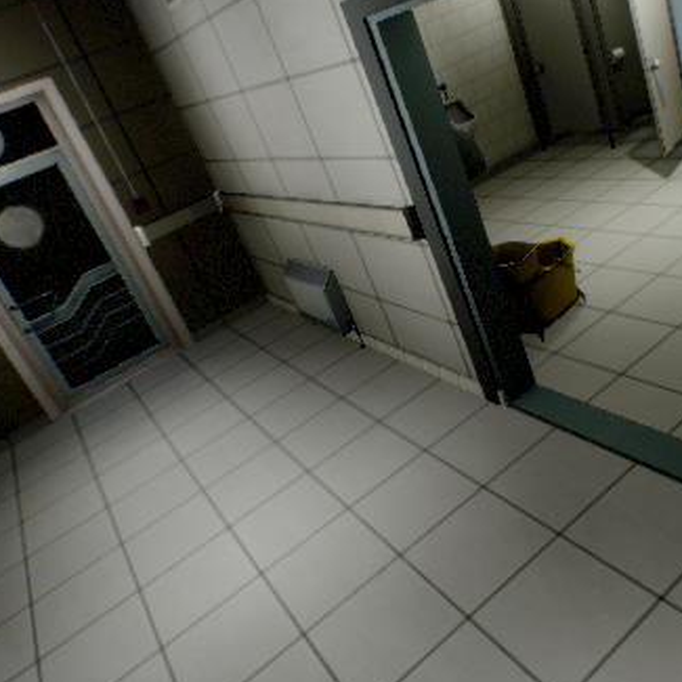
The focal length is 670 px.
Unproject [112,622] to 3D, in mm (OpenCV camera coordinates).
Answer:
(-1058, 1326, 3483)

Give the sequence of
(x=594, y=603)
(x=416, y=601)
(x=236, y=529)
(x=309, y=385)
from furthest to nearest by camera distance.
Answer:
(x=309, y=385)
(x=236, y=529)
(x=416, y=601)
(x=594, y=603)

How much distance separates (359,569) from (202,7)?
355 cm

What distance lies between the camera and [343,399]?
445cm

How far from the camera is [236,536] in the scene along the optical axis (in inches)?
144

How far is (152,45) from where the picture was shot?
225 inches

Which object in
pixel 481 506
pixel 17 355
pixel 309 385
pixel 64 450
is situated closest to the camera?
pixel 481 506

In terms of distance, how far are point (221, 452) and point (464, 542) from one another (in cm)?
205

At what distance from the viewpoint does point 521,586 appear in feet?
8.51

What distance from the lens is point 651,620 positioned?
88.1 inches

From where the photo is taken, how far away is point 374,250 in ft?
13.3

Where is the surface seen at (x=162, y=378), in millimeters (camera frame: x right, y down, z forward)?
(-1491, 303, 6078)

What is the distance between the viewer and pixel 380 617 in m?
2.77

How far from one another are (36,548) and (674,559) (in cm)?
365

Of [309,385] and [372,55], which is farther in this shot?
[309,385]

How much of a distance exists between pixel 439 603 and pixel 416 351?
189cm

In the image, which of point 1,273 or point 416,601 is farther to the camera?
point 1,273

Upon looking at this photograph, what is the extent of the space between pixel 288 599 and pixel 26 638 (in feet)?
4.81

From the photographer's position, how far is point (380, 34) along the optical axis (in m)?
2.82

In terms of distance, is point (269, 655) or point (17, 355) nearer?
point (269, 655)

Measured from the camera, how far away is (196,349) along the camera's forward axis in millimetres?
6403

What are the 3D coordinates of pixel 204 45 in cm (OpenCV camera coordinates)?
(-92, -206, 467)

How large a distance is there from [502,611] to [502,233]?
13.2 ft
